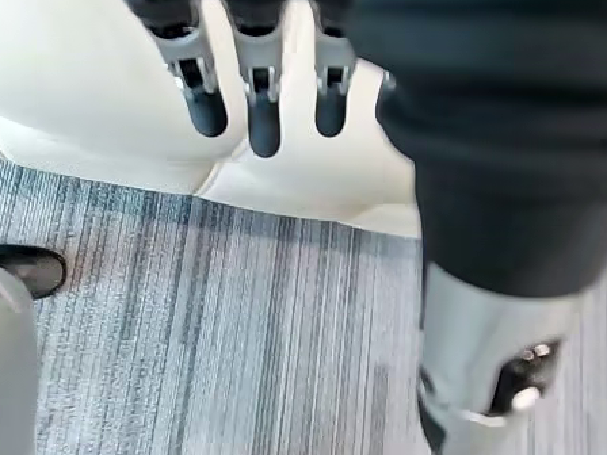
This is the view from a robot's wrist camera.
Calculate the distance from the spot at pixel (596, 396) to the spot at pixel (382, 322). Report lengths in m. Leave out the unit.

0.664

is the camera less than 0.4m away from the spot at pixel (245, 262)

no

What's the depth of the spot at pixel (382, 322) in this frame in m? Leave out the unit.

0.737

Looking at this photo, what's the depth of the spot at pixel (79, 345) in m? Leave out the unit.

0.532

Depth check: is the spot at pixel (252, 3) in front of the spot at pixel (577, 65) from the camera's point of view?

no

